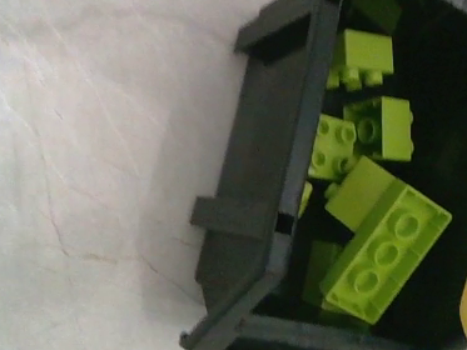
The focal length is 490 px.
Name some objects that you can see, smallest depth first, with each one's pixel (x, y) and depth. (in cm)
- green toy brick: [391, 243], 22.3 cm
- green toy brick: [351, 200], 23.3 cm
- green toy brick: [323, 254], 24.0 cm
- green toy brick: [333, 149], 24.7 cm
- green toy brick: [382, 124], 25.0 cm
- green toy brick: [361, 59], 25.3 cm

